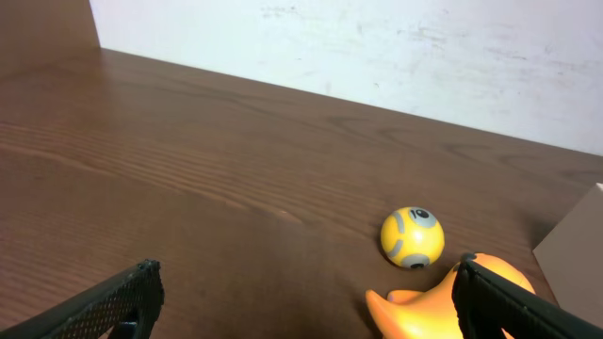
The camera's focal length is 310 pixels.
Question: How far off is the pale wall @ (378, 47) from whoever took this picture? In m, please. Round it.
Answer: 0.55

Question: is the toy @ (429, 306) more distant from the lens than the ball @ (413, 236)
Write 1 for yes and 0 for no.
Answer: 0

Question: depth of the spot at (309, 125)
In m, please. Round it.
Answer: 0.51

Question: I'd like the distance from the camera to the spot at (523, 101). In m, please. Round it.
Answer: 0.55

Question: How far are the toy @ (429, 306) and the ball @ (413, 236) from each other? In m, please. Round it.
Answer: 0.07

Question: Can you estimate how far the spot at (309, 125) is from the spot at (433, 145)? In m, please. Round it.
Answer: 0.21

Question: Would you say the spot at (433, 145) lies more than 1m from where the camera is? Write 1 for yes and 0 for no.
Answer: 0

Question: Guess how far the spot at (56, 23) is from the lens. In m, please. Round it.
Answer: 0.56

